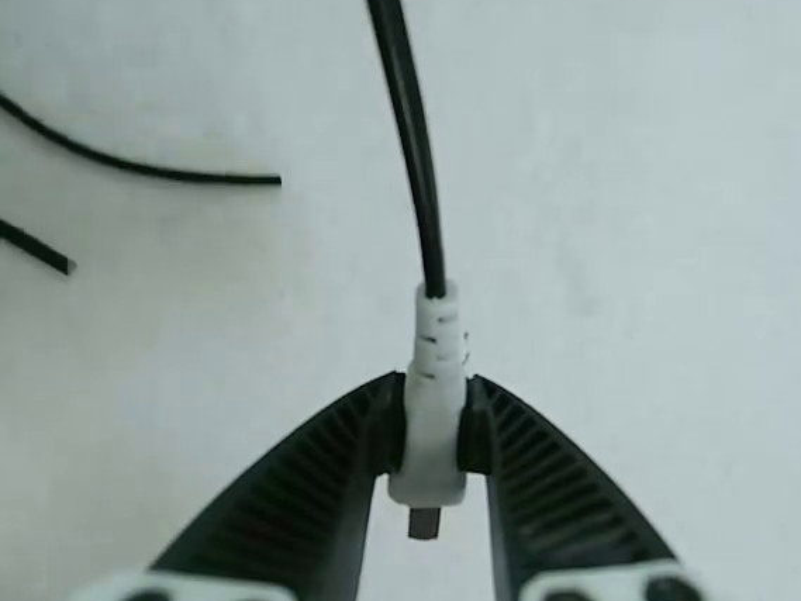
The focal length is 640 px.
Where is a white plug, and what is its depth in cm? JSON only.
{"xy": [430, 482], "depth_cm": 12.8}
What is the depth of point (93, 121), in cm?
19.6
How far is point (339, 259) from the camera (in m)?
0.21
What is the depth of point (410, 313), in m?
0.22
